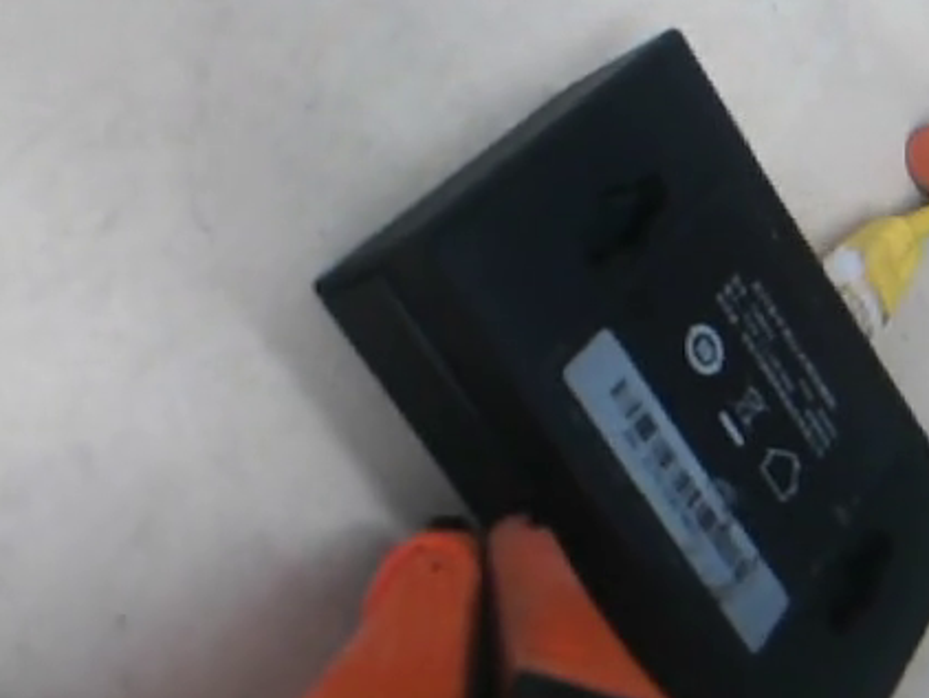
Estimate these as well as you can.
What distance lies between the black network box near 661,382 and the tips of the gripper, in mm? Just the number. 30
